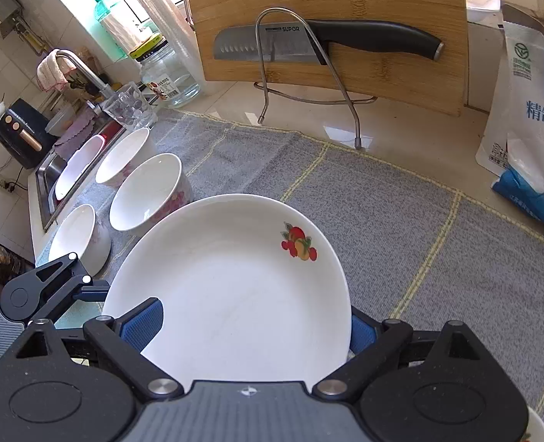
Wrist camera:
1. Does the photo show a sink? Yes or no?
yes
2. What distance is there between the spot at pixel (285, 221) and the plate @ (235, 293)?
Somewhere around 0.053m.
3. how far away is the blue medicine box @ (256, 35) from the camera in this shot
There isn't a blue medicine box in this view.
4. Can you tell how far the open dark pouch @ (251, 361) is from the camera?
This photo doesn't show any open dark pouch.
